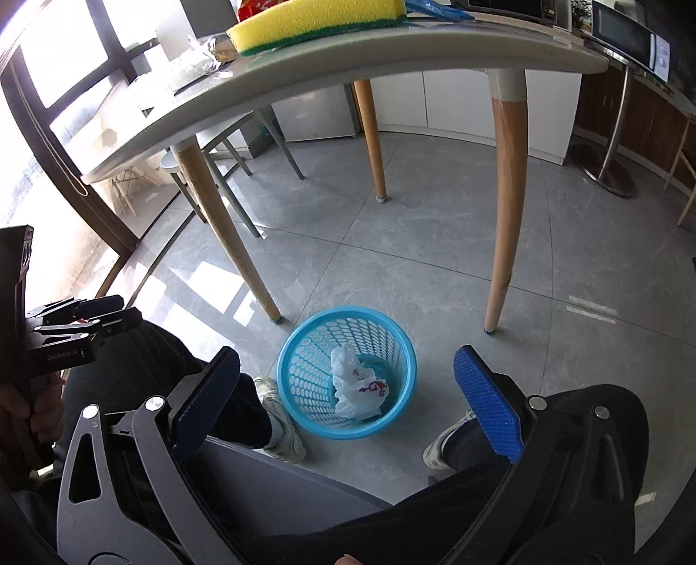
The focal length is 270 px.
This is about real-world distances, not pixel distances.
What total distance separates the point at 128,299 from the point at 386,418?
1.462 m

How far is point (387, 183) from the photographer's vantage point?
3.690 ft

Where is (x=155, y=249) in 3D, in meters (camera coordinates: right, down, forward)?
(-1.128, -0.150, 1.285)

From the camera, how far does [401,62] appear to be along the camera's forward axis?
6.6 cm

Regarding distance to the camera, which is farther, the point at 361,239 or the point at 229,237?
the point at 361,239

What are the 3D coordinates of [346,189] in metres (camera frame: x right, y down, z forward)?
(0.001, -0.382, 1.163)

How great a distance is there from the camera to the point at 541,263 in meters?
0.747

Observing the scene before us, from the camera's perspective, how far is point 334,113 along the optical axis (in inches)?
50.66

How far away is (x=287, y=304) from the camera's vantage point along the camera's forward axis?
0.888 m

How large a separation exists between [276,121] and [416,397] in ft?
5.679

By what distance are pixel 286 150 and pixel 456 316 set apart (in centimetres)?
100.9

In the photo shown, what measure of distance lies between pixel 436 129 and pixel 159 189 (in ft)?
6.799

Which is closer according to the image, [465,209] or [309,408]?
[309,408]

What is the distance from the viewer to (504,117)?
9.44 inches

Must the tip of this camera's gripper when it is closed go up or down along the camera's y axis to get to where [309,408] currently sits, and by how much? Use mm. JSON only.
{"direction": "down", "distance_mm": 248}

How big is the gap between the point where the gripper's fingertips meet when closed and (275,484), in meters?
0.228

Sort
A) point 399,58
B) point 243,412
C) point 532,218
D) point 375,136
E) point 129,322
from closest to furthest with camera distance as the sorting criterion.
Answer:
point 399,58, point 129,322, point 243,412, point 375,136, point 532,218

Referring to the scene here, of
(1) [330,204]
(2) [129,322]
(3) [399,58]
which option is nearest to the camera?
(3) [399,58]

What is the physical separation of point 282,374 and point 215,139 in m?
0.835

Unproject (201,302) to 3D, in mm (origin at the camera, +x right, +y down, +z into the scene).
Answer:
(-599, 114, 986)

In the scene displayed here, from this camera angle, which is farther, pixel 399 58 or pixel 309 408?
pixel 309 408

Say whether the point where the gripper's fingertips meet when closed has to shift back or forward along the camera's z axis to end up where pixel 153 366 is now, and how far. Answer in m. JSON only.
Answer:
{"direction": "forward", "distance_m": 0.159}

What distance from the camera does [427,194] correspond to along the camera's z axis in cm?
104.1

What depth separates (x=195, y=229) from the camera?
1288 mm

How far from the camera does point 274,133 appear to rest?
105.5 centimetres

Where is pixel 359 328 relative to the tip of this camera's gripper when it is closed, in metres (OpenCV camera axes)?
(0.029, 0.085, 0.461)

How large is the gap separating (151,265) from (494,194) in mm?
1762
